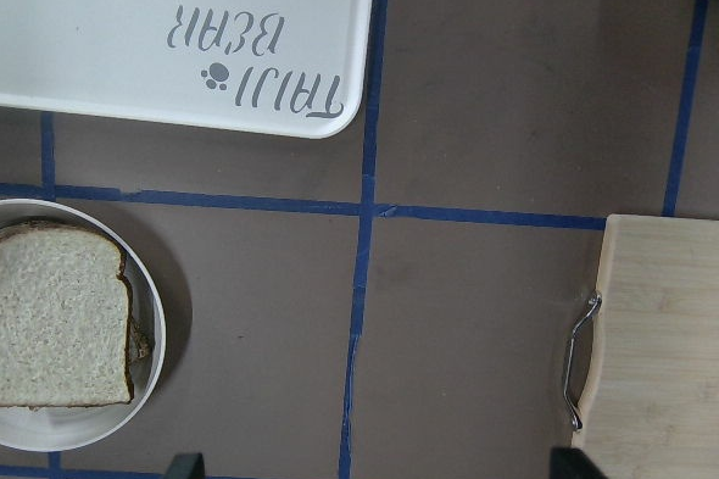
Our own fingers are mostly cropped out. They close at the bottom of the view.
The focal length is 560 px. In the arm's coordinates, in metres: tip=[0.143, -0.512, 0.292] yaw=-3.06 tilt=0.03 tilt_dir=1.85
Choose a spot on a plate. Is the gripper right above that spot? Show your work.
Plate: pixel (45, 429)
Where the gripper would land: (345, 288)
Error right in the image: about -0.246 m
Error up in the image: about -0.111 m
Image right, in the arm's axes = (cos(yaw), sin(yaw)) = (cos(-3.06), sin(-3.06)) = (-0.997, -0.082)
Image up, in the arm's axes = (-sin(yaw), cos(yaw)) = (0.082, -0.997)
Move = error right * image right + error up * image up = -0.246 * (-0.997, -0.082) + (-0.111) * (0.082, -0.997) = (0.236, 0.131) m
Goal = tip + move = (0.143, -0.512) + (0.236, 0.131) = (0.379, -0.381) m
Distance to move = sqrt(0.236^2 + 0.131^2) = 0.270 m
Lined up (within 0.02 m)? 0.270 >= 0.02, so no
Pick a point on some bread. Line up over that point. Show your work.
Bread: pixel (54, 295)
Where the gripper would land: (345, 288)
Error right in the image: about -0.213 m
Error up in the image: about 0.005 m
Image right, in the arm's axes = (cos(yaw), sin(yaw)) = (cos(-3.06), sin(-3.06)) = (-0.997, -0.082)
Image up, in the arm's axes = (-sin(yaw), cos(yaw)) = (0.082, -0.997)
Move = error right * image right + error up * image up = -0.213 * (-0.997, -0.082) + 0.005 * (0.082, -0.997) = (0.213, 0.012) m
Goal = tip + move = (0.143, -0.512) + (0.213, 0.012) = (0.356, -0.500) m
Distance to move = sqrt(0.213^2 + 0.012^2) = 0.213 m
Lined up to begin with (within 0.02 m)? 0.213 >= 0.02, so no
